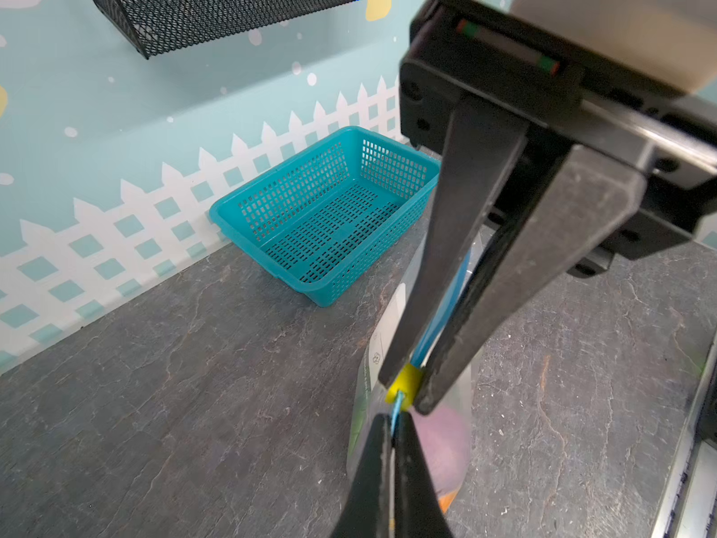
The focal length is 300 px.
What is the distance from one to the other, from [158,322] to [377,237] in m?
0.38

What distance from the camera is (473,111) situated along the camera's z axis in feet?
0.25

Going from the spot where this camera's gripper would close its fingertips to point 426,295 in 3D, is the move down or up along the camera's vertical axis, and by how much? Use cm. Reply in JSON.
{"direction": "up", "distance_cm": 4.1}

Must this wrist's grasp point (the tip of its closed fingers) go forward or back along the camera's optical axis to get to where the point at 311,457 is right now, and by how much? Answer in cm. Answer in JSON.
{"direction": "forward", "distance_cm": 28.4}

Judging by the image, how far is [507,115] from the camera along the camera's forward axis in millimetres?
73

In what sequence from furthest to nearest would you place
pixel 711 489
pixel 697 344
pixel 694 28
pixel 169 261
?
pixel 169 261
pixel 697 344
pixel 711 489
pixel 694 28

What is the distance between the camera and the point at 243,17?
33.5 cm

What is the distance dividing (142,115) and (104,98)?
4.3 centimetres

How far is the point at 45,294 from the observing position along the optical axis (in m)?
0.52

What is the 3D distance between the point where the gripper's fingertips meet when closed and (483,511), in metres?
0.33

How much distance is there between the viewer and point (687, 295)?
441mm

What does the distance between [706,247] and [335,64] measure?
78.9 centimetres

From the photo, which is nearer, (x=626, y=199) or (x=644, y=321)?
(x=626, y=199)

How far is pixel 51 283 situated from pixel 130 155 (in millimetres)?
220

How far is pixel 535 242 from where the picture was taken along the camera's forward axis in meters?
0.07

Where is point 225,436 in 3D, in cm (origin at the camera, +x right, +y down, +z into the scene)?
(-16.4, 19.6, 40.7)

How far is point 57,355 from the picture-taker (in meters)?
0.51

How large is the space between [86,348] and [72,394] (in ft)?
0.22

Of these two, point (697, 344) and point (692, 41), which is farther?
point (697, 344)

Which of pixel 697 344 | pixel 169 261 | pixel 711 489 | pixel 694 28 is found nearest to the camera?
pixel 694 28

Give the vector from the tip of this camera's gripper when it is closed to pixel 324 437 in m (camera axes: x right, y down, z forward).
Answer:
(-0.050, 0.149, 0.296)

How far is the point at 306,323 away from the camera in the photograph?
0.49m

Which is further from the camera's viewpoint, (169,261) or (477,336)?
(169,261)

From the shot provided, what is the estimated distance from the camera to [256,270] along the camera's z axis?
1.874ft

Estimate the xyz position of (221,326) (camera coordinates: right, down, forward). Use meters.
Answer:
(-0.213, 0.084, 0.507)

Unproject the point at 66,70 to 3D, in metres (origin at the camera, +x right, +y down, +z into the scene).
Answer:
(-0.356, -0.229, 0.405)

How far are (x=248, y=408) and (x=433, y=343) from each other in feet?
1.29
